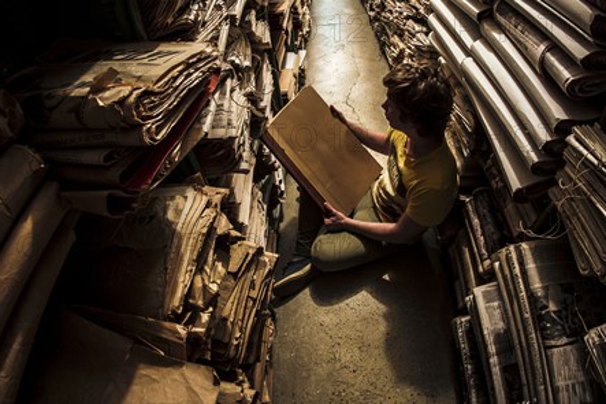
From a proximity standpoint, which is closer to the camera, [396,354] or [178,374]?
[178,374]

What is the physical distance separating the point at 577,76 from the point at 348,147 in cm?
141

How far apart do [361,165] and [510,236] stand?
995mm

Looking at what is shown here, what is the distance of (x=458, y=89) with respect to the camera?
227cm

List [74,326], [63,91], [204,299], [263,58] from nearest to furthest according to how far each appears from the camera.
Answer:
1. [63,91]
2. [74,326]
3. [204,299]
4. [263,58]

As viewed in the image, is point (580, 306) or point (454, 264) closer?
point (580, 306)

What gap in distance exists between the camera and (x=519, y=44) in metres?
1.55

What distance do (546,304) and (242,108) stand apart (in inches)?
59.2

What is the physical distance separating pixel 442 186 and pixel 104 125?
5.39 ft

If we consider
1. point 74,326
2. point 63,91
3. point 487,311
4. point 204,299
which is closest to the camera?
point 63,91

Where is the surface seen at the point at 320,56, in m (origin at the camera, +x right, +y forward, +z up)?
(0.32, 6.35, 2.58)

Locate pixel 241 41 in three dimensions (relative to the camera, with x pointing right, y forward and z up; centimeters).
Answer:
(-39, 227, 101)

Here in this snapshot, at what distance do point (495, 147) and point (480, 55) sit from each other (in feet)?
1.77

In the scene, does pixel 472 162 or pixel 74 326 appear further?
pixel 472 162

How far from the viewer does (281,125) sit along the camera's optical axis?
2230mm

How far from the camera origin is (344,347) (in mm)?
2329

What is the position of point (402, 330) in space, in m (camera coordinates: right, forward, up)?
(0.63, 2.36, -0.80)

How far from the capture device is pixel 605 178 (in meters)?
1.08

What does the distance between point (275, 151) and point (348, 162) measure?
51 cm

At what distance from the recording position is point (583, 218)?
120 cm

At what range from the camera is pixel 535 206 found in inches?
64.7

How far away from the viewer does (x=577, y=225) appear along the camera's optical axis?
1.23 m

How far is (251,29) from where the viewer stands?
246 cm
